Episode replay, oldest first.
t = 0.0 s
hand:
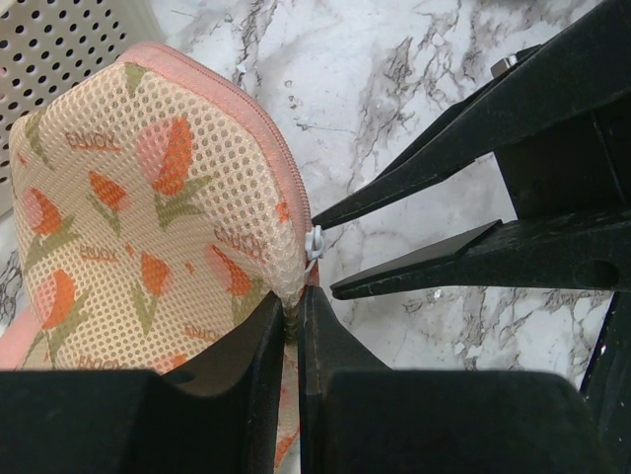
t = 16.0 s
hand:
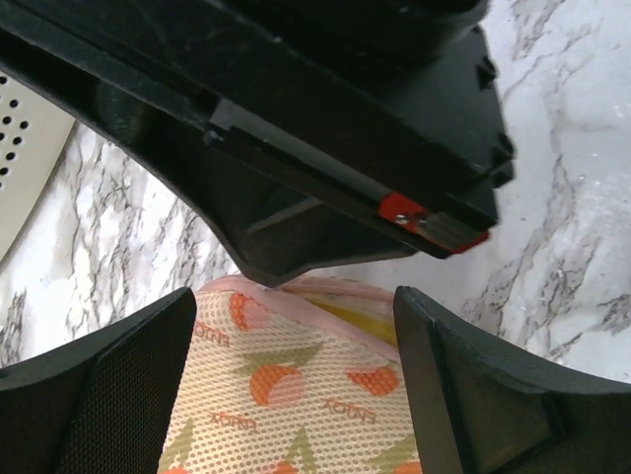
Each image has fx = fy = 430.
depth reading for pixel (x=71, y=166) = 11.4 inches
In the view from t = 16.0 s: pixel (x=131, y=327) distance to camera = 4.0 inches
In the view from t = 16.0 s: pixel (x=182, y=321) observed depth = 5.2 inches
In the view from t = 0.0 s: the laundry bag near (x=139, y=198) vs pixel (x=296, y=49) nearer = the laundry bag near (x=139, y=198)
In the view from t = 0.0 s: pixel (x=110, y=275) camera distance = 7.3 inches
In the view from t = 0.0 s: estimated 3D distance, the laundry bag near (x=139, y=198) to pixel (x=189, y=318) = 2.2 inches
